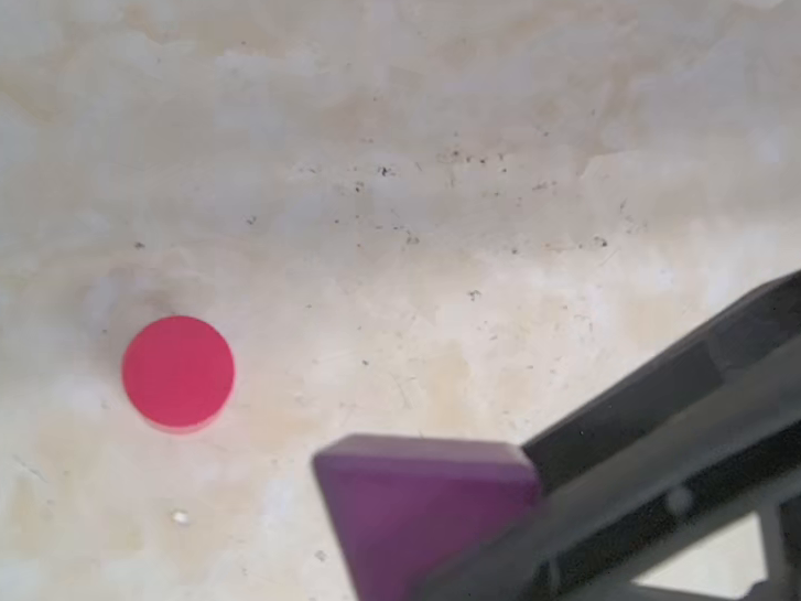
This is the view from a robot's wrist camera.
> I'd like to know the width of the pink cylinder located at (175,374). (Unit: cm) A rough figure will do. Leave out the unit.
3
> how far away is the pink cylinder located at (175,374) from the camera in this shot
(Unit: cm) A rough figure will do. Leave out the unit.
21
